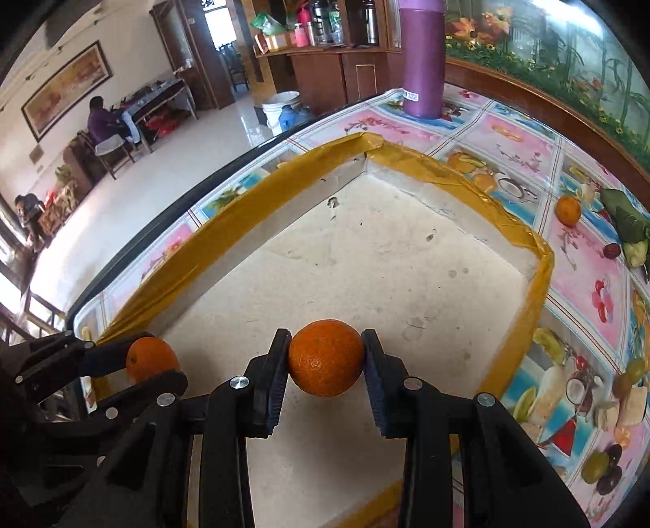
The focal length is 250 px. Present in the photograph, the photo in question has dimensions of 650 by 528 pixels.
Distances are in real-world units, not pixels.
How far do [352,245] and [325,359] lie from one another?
4.12 inches

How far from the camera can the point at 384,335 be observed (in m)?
0.146

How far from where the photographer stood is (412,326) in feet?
0.477

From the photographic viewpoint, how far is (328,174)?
195mm

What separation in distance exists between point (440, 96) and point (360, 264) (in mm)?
304

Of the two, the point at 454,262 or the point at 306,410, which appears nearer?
the point at 306,410

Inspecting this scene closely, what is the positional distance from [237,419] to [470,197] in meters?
0.190

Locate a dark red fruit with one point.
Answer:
(612,251)

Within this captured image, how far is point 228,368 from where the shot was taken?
0.147m

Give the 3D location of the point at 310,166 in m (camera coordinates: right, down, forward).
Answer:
(-0.010, -0.081, 0.181)

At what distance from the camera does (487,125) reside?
273 mm

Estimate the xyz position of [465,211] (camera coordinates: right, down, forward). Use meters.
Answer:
(0.108, -0.045, 0.163)

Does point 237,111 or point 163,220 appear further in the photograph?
point 237,111

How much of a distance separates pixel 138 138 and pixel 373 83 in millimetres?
3126

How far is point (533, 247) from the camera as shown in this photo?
0.125 metres

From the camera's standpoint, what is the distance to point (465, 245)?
0.167 meters

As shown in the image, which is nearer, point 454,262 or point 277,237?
point 454,262

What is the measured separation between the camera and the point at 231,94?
2.801m
